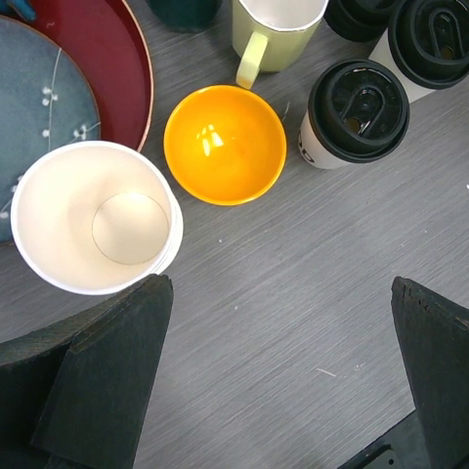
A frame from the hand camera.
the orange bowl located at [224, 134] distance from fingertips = 27.5cm
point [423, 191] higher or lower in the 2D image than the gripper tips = higher
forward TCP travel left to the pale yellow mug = 24.6cm
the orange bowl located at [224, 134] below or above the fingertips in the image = above
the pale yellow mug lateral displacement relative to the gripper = 0.8cm to the left
